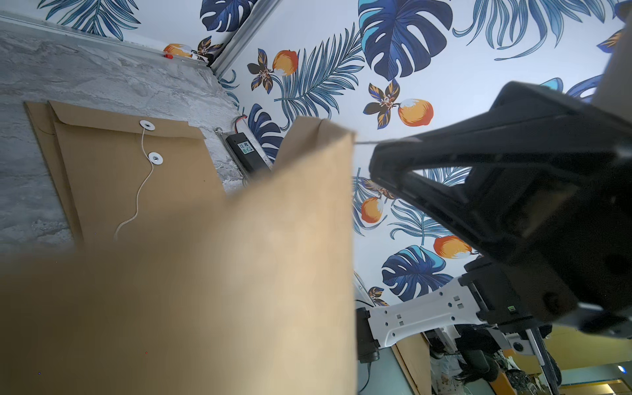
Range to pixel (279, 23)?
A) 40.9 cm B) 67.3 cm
B
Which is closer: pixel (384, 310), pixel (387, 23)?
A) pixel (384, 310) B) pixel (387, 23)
A
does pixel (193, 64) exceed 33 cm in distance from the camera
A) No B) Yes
B
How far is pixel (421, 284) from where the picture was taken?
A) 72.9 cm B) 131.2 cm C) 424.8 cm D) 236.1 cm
A
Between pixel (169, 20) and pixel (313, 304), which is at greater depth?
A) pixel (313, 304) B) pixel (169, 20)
B
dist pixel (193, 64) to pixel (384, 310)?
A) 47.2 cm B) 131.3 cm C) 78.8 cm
C
